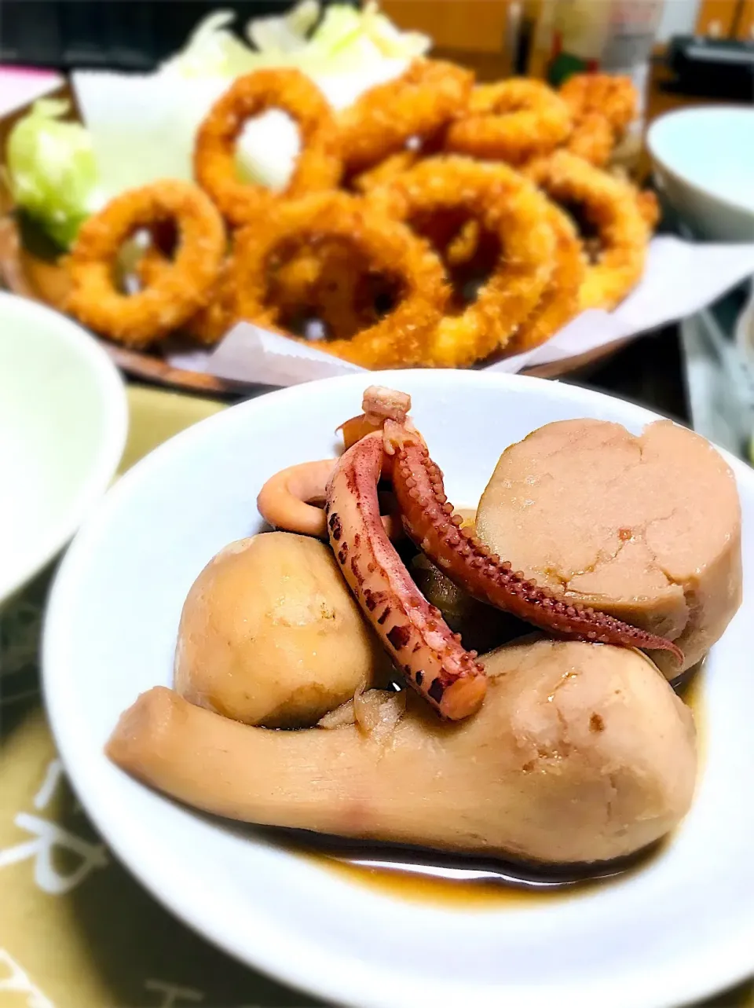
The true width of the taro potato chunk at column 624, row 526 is 5.3 cm.
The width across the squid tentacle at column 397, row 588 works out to 1.0 cm.
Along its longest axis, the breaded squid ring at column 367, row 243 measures 6.3 cm.
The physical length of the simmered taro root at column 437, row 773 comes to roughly 10.0 cm.
